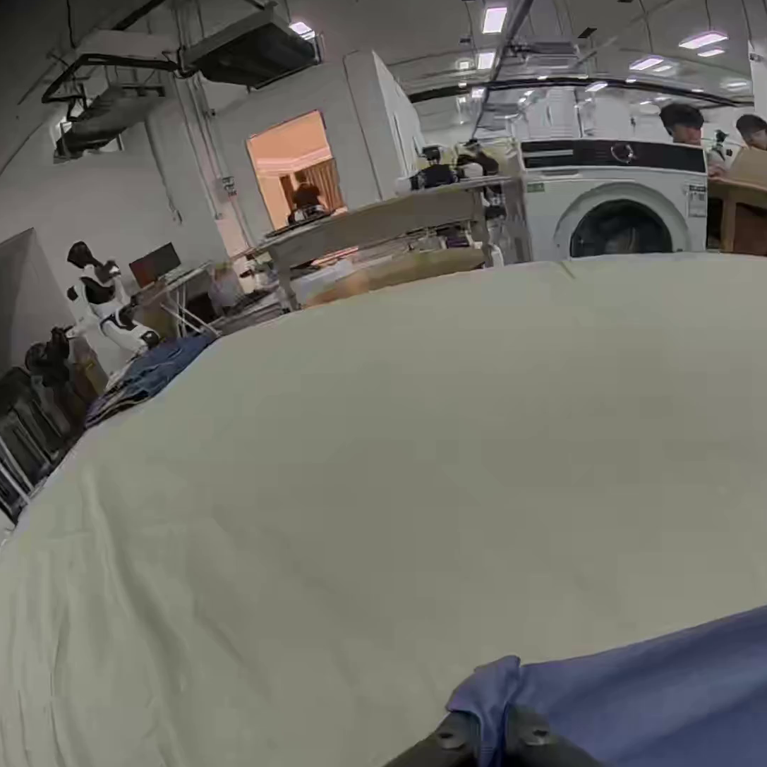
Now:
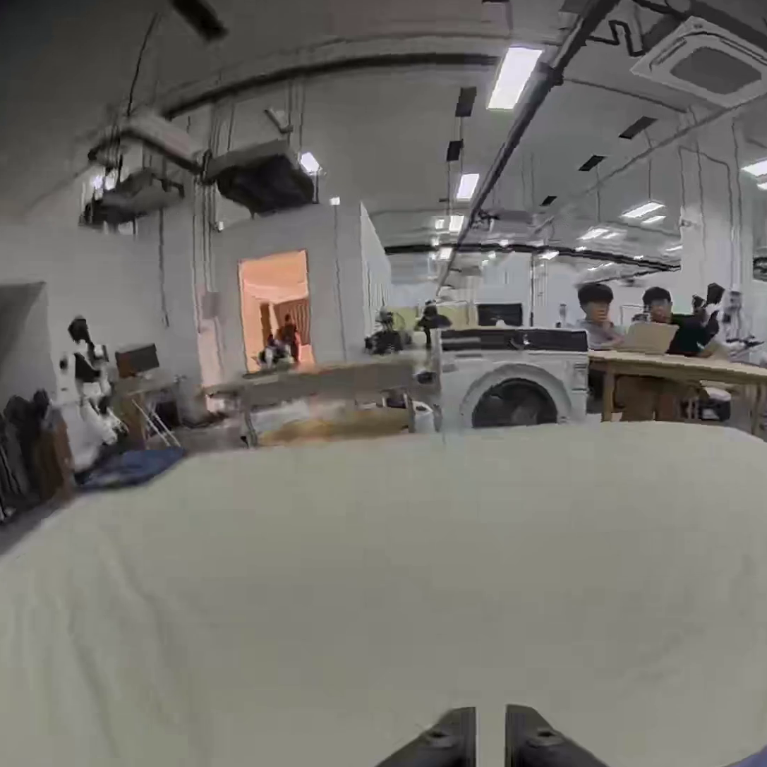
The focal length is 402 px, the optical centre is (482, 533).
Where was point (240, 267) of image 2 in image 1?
[248, 145]
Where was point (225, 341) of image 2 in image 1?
[247, 216]
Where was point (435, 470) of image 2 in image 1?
[582, 306]
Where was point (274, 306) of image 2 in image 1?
[295, 174]
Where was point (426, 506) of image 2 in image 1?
[611, 365]
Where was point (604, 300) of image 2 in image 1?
[693, 123]
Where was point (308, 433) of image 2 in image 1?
[358, 289]
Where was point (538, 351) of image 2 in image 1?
[645, 168]
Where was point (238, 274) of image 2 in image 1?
[248, 151]
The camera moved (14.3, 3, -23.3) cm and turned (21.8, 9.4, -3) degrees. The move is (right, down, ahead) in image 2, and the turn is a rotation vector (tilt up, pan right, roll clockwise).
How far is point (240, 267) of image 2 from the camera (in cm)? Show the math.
Match in image 1: (248, 145)
Lens distortion: too large to triangulate
Depth by eye ≈ 449.8 cm
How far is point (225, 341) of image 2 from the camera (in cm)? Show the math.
Match in image 1: (247, 216)
Lens distortion: too large to triangulate
Depth by eye ≈ 487.6 cm
